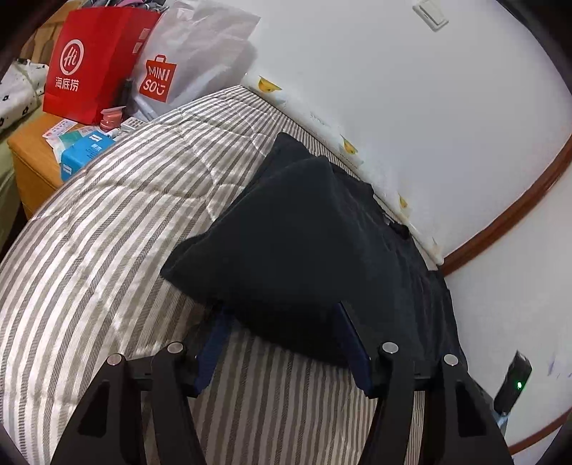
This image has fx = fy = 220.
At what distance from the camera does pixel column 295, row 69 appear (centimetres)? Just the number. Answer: 38.6
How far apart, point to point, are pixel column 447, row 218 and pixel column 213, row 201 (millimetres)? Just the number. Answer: 804
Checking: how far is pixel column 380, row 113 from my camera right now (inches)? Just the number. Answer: 17.2
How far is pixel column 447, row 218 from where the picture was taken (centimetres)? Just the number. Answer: 62.9
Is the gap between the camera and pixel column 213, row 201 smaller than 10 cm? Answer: No
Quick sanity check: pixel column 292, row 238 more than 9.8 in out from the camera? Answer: No
